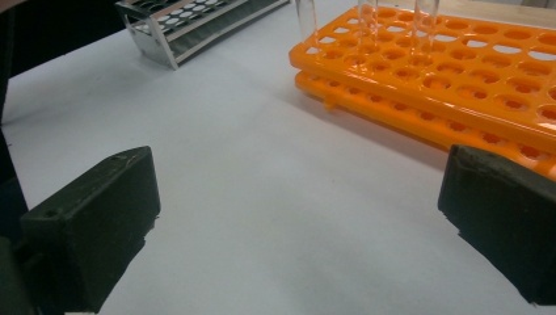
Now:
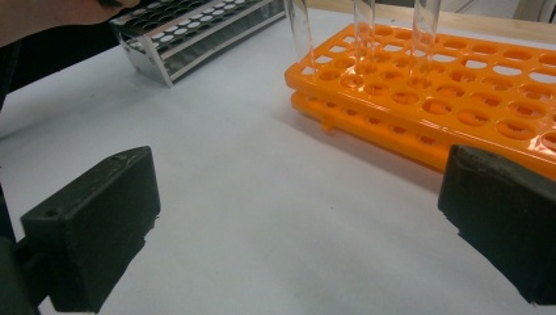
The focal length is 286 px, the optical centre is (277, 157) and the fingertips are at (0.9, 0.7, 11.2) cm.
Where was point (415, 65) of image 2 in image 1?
[417, 44]
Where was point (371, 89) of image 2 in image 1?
[374, 68]
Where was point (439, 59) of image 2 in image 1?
[441, 39]
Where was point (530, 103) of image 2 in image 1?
[528, 78]
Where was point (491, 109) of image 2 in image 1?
[489, 85]
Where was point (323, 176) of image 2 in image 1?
[325, 152]
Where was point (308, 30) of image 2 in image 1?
[313, 13]
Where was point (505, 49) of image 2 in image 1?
[505, 29]
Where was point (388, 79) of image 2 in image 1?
[391, 58]
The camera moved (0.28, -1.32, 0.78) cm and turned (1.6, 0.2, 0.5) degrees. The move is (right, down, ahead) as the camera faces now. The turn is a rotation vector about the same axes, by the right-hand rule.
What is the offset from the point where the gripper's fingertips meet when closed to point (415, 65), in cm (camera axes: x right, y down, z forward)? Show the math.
In image 1: (417, 44)
Lens distortion: small
Corrected for the turn = (417, 44) rotated by (-1.6, -0.2, -0.5) degrees = (413, 52)
Disparity in y = 52 - 65 = -13 px
Pixels from centre = 52 - 157 = -105 px
Depth = (focal length * move down - pixels from centre * move ahead) / disparity = (286 * (-1.32) - (-105) * 0.78) / (-13) = (-377.52 - (-81.9)) / (-13) = -295.62 / (-13) = 22.7 cm
Right of the camera = (x - centre x) * depth / focal length = (415 - 277) * 22.7 / 286 = 11.0 cm
Down from the camera = (y - centre y) * depth / focal length = (65 - 157) * 22.7 / 286 = -7.3 cm
From the fingertips = (right, down, depth) - fingertips = (11.0, -7.3, 22.7) - (0.9, 0.7, 11.2) = (10.1, -8.0, 11.5) cm
Between the fingers? no
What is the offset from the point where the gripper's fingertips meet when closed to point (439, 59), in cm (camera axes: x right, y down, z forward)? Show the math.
In image 1: (441, 39)
Lens distortion: small
Corrected for the turn = (441, 39) rotated by (-1.6, -0.2, -0.5) degrees = (437, 47)
Disparity in y = 47 - 59 = -12 px
Pixels from centre = 47 - 157 = -110 px
Depth = (focal length * move down - pixels from centre * move ahead) / disparity = (286 * (-1.32) - (-110) * 0.78) / (-12) = (-377.52 - (-85.8)) / (-12) = -291.72 / (-12) = 24.3 cm
Right of the camera: about 13.9 cm
Down from the camera: about -8.4 cm
From the fingertips = (right, down, depth) - fingertips = (13.9, -8.4, 24.3) - (0.9, 0.7, 11.2) = (13.0, -9.1, 13.1) cm
Between the fingers? no
